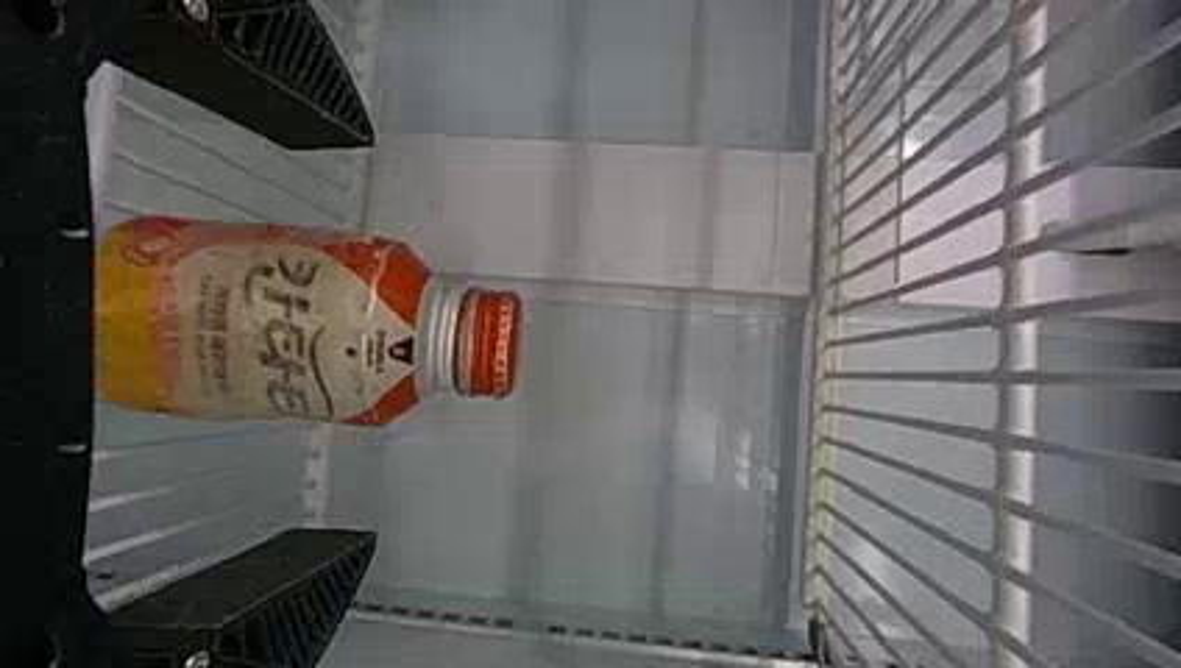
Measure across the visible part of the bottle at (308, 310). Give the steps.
Real size ≈ 5.8 cm
Edges: (300, 415), (314, 232)
Size in pixels = √((314 − 300)² + (415 − 232)²) = 184 px
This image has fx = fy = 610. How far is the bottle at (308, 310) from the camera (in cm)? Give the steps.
Depth = focal length × real size / size in pixels = 610 × 5.8 / 184 = 19.2 cm
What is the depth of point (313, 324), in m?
0.176
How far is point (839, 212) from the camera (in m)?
0.318
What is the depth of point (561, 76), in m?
0.369
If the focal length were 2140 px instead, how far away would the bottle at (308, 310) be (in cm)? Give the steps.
Depth = focal length × real size / size in pixels = 2140 × 5.8 / 184 = 67.5 cm
